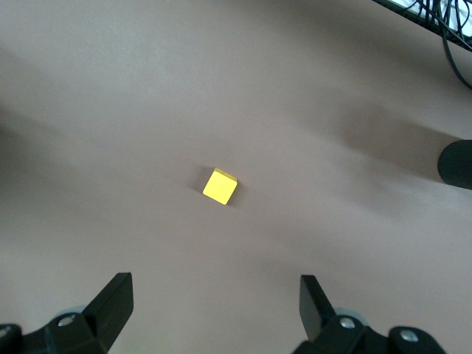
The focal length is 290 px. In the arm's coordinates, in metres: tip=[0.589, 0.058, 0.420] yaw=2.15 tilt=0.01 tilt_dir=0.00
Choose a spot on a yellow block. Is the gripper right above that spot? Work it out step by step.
Yellow block: at (222, 184)
Spot straight below the gripper: (231, 185)
Error right in the image ≈ -0.016 m
Error up in the image ≈ 0.003 m
Image right, in the arm's axes = (cos(yaw), sin(yaw)) = (cos(2.15), sin(2.15)) = (-0.547, 0.837)
Image up, in the arm's axes = (-sin(yaw), cos(yaw)) = (-0.837, -0.547)
Move = error right × image right + error up × image up = -0.016 × (-0.547, 0.837) + 0.003 × (-0.837, -0.547) = (0.006, -0.015) m
New position = tip + move = (0.589, 0.058) + (0.006, -0.015) = (0.595, 0.043) m
Distance to move = √(0.006² + (-0.015)²) = 0.016 m
Lined up (within 0.02 m)? 0.016 < 0.02, so yes
